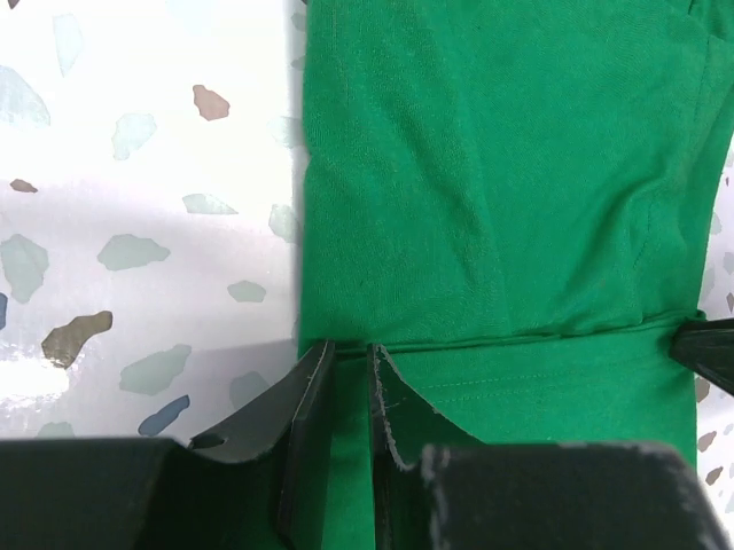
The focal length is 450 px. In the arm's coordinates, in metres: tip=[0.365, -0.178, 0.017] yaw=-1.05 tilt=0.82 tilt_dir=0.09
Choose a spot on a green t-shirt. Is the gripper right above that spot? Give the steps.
Green t-shirt: pixel (518, 155)
Spot straight below the gripper: (345, 349)
Offset right in the picture ~ 0.075 m
Offset up in the picture ~ 0.070 m
Picture right, in the arm's axes = (cos(yaw), sin(yaw)) = (cos(-1.05), sin(-1.05)) = (0.498, -0.867)
Picture up, in the arm's axes = (-sin(yaw), cos(yaw)) = (0.867, 0.498)
Move = offset right * picture right + offset up * picture up = 0.075 * (0.498, -0.867) + 0.070 * (0.867, 0.498) = (0.098, -0.030) m
Target = tip + move = (0.365, -0.178) + (0.098, -0.030) = (0.463, -0.208) m
Distance to move = sqrt(0.098**2 + (-0.030)**2) = 0.102 m
Lined up (within 0.02 m)? 0.102 >= 0.02, so no
